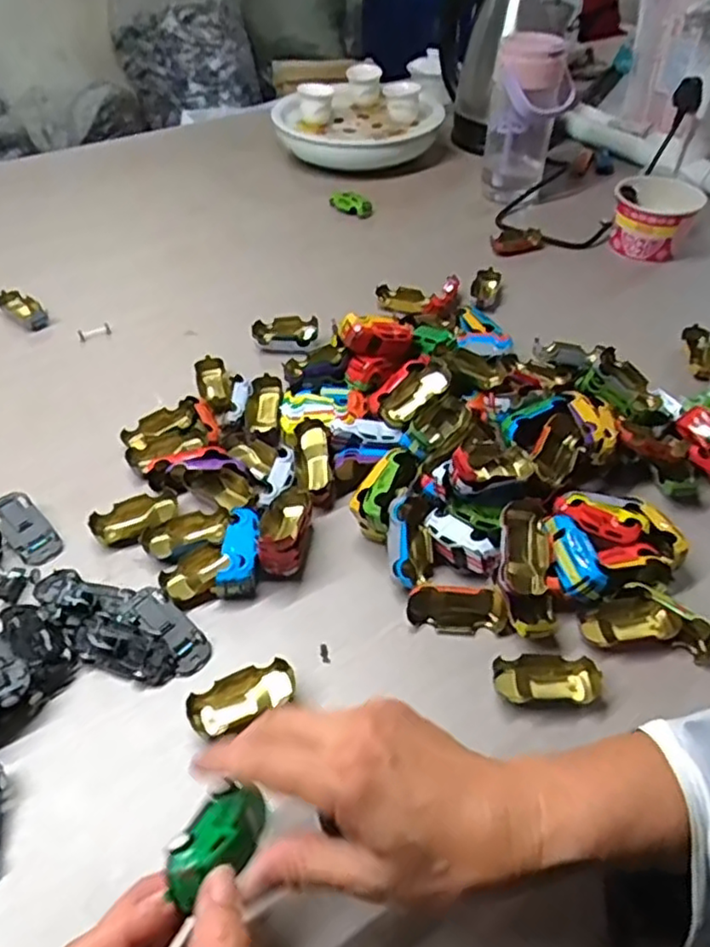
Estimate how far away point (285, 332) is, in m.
0.66
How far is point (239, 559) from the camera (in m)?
0.46
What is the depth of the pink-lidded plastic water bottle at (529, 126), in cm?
83.7
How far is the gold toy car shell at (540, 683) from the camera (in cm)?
41.4
